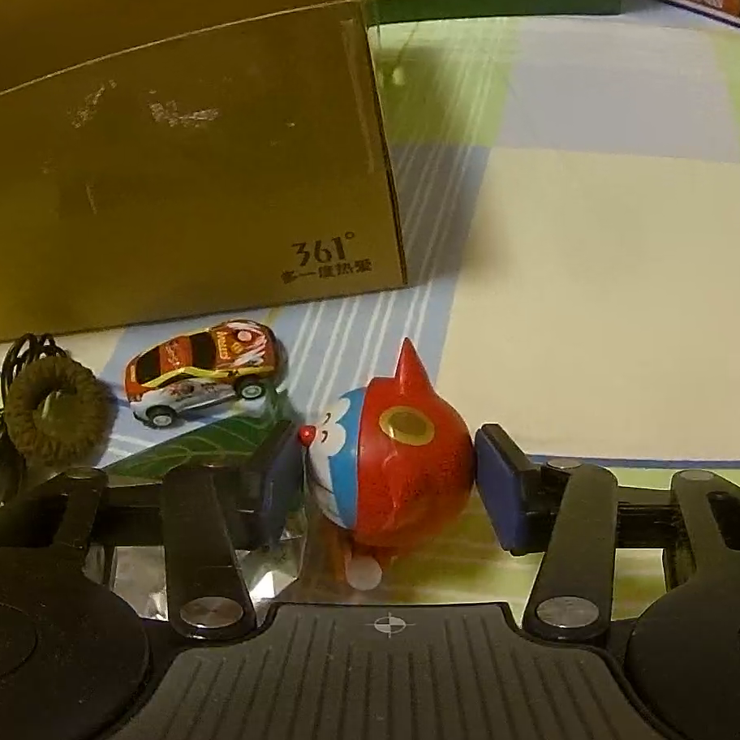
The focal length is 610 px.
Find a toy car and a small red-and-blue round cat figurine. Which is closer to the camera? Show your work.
Toy car: pixel (230, 359), depth ≈ 22.2 cm
Small red-and-blue round cat figurine: pixel (388, 458), depth ≈ 12.3 cm
Depths: 12.3 < 22.2
Closer: small red-and-blue round cat figurine
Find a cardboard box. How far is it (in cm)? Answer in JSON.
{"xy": [139, 127], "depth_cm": 18.2}
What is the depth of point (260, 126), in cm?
18.8
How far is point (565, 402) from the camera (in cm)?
21.1
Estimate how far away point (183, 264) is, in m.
0.232
